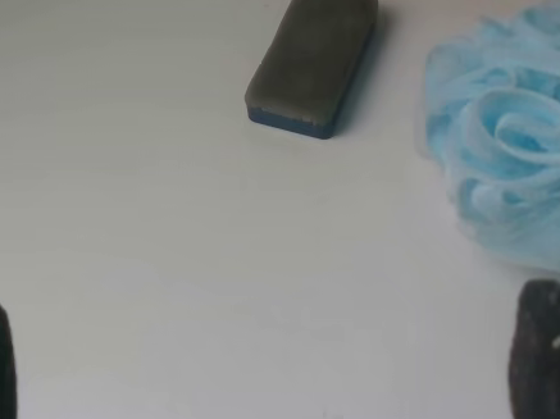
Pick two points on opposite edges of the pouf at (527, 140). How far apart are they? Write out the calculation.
Physical size ≈ 12.2 cm
Edge pixels: (527, 8), (527, 264)
Apparent size = 264 - 8 = 256 px
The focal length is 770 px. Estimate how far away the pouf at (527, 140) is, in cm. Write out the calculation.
Distance = focal length × physical size / apparent size = 770 × 12.2 / 256 = 36.7 cm
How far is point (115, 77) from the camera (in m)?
0.525
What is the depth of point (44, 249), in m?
0.446
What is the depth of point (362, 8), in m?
0.504
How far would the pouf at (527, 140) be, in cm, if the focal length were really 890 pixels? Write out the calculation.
Distance = focal length × physical size / apparent size = 890 × 12.2 / 256 = 42.4 cm
